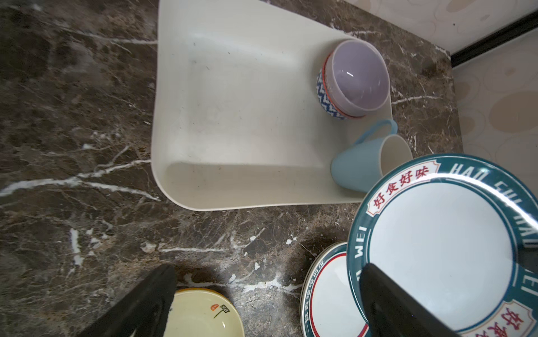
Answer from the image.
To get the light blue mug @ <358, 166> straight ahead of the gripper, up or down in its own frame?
For pointing at the light blue mug @ <358, 166>, the required vertical shift in the gripper's frame is down.
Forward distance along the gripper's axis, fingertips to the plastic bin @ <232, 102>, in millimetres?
249 mm or so.
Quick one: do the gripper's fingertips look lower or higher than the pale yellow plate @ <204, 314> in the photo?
The gripper's fingertips are higher in the photo.
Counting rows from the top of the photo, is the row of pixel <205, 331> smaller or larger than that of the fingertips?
The row number is larger for pixel <205, 331>.
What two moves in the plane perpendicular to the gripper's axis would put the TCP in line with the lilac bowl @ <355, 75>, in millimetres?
To line the gripper up with the lilac bowl @ <355, 75> in its own frame, it should move 166 mm to the right and 75 mm up.
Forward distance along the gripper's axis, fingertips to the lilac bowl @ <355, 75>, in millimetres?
312 mm or so.
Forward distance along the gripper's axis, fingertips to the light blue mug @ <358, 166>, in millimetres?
198 mm or so.
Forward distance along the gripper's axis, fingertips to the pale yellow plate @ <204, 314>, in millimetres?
76 mm or so.
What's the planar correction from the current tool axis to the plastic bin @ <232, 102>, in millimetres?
The sideways and vertical offset from the gripper's axis to the plastic bin @ <232, 102> is 49 mm to the left and 42 mm up.
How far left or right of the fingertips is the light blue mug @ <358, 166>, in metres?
0.145 m to the right, roughly.
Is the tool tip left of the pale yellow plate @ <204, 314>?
No.
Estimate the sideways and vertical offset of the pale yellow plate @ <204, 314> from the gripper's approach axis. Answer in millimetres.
Move 77 mm to the left and 174 mm down.
